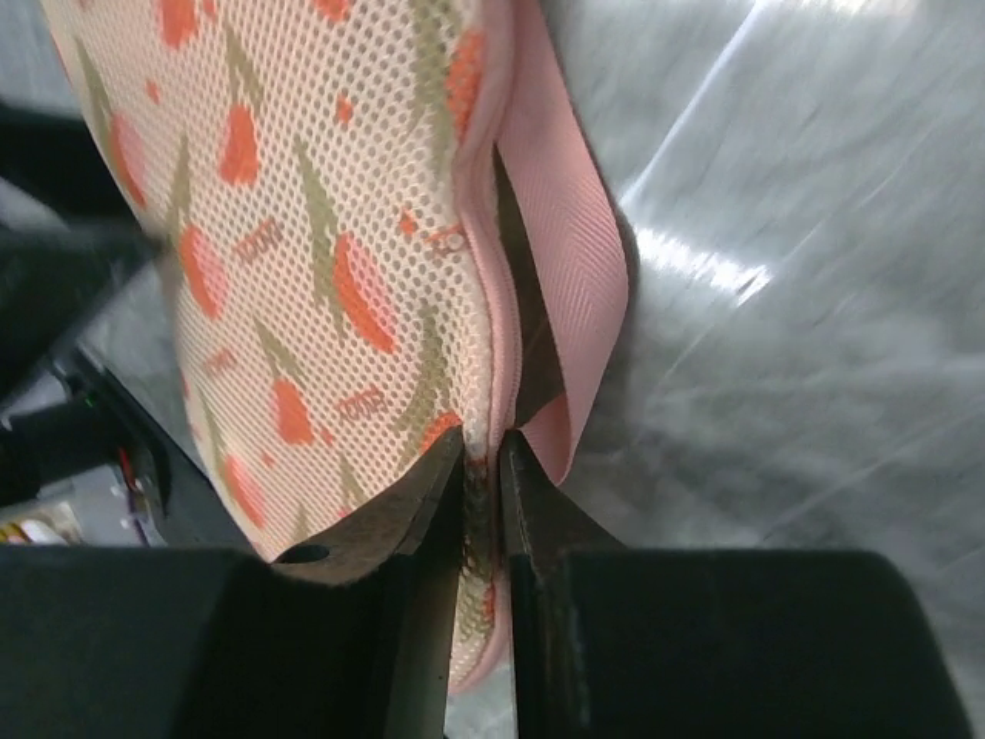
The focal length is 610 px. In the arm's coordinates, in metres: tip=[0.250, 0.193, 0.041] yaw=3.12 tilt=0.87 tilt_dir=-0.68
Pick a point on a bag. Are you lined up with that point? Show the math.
Bag: pixel (305, 142)
Going straight down, the gripper lands at: (531, 417)
Error right in the image ≈ -0.052 m
Error up in the image ≈ 0.069 m
Image right, in the arm's axes = (cos(yaw), sin(yaw)) = (cos(3.12), sin(3.12)) = (-1.000, 0.022)
Image up, in the arm's axes = (-sin(yaw), cos(yaw)) = (-0.022, -1.000)
Move = error right × image right + error up × image up = -0.052 × (-1.000, 0.022) + 0.069 × (-0.022, -1.000) = (0.050, -0.070) m
Goal = tip + move = (0.250, 0.193) + (0.050, -0.070) = (0.300, 0.123) m
Distance to move = √(0.050² + (-0.070)²) = 0.086 m
Lined up (within 0.02 m)? 0.086 ≥ 0.02, so no
